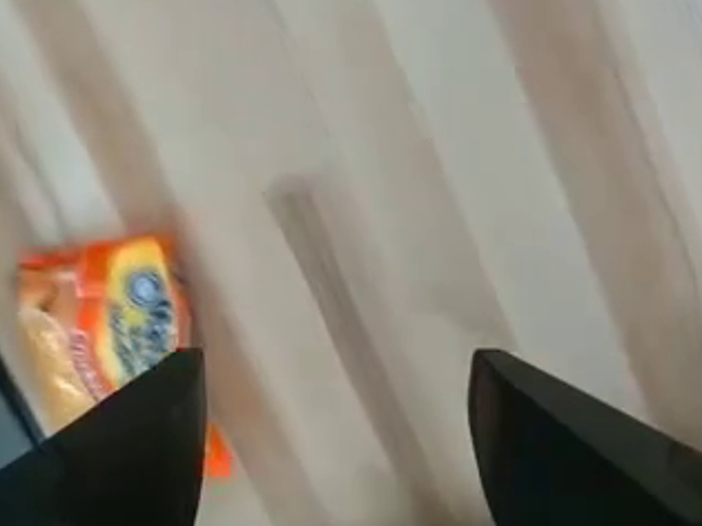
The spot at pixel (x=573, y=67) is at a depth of 301 millimeters.
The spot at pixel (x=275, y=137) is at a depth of 345 millimeters.
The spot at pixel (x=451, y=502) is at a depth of 389 millimeters.
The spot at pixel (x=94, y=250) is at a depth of 382 millimeters.
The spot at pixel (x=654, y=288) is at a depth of 323 millimeters.
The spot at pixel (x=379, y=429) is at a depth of 387 millimeters.
